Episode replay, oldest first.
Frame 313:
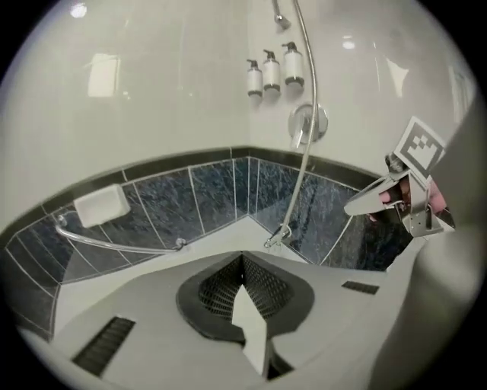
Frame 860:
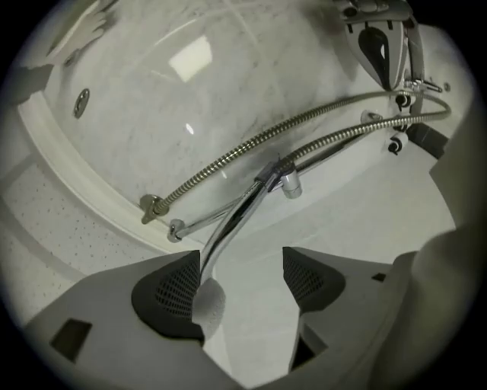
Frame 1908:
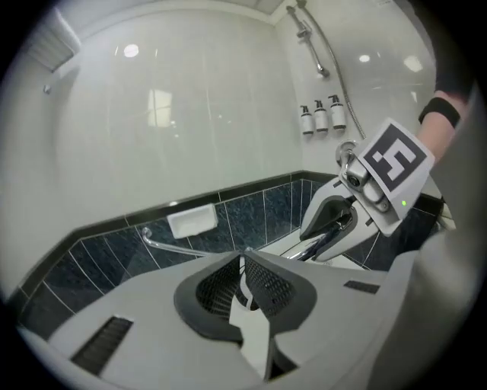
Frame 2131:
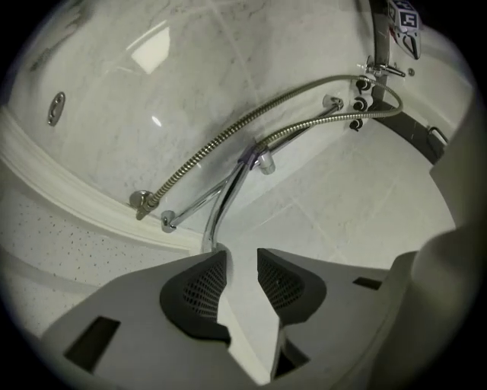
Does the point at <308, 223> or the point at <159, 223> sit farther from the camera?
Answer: The point at <308, 223>
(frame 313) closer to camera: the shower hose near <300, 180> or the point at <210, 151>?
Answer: The shower hose near <300, 180>
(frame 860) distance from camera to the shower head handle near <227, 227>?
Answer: 134 mm
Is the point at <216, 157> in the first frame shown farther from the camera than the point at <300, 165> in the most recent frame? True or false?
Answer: True
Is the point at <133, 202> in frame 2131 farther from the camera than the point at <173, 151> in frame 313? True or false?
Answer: False
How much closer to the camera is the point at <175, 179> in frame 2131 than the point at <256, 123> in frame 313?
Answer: 309 mm
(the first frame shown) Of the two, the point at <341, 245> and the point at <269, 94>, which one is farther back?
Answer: The point at <269, 94>
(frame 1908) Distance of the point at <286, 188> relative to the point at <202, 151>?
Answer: 544 mm
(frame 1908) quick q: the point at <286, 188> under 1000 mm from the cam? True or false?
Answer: True
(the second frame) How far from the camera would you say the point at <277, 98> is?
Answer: 160 mm
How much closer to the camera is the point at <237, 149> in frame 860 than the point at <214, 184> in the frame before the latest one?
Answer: 359 mm
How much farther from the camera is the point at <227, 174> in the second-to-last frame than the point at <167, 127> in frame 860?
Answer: 386 mm
